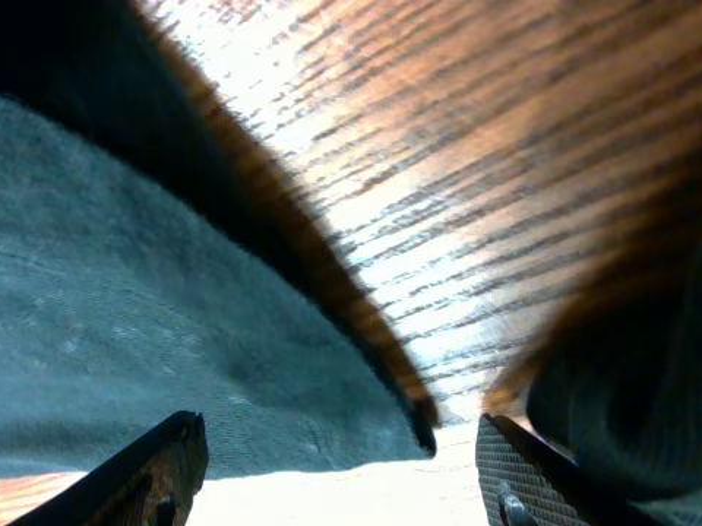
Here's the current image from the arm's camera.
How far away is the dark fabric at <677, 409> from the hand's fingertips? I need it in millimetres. Approx. 58 mm
